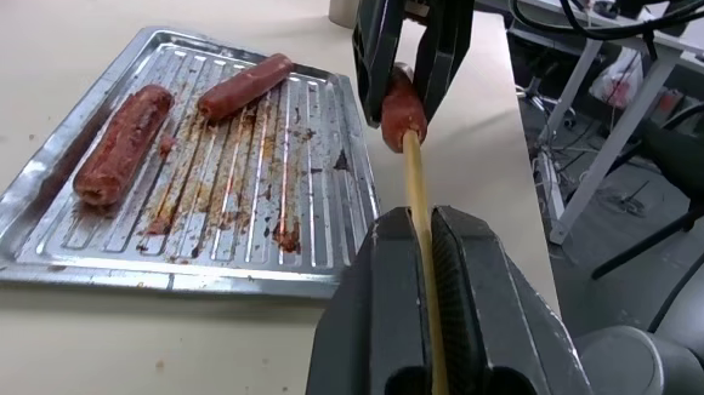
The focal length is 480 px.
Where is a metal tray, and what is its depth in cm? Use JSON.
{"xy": [282, 165], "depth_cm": 24.0}
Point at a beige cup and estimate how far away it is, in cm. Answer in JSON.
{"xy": [346, 10], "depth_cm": 48.1}
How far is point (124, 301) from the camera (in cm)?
15.7
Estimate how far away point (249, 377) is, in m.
0.148
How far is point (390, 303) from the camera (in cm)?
6.5
